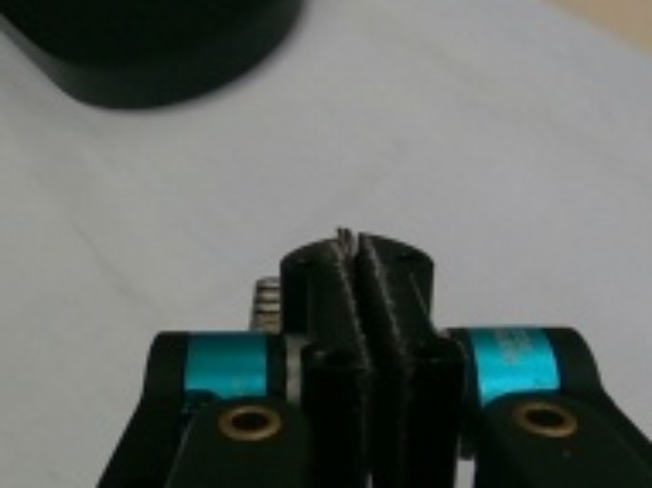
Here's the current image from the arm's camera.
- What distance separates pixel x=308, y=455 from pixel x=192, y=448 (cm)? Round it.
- 1 centimeter
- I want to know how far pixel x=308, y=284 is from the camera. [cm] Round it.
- 10 centimeters
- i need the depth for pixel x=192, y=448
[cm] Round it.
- 7 centimeters
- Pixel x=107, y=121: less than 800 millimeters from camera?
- Yes
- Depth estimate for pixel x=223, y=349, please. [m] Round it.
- 0.09 meters
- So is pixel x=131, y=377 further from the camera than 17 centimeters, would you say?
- Yes
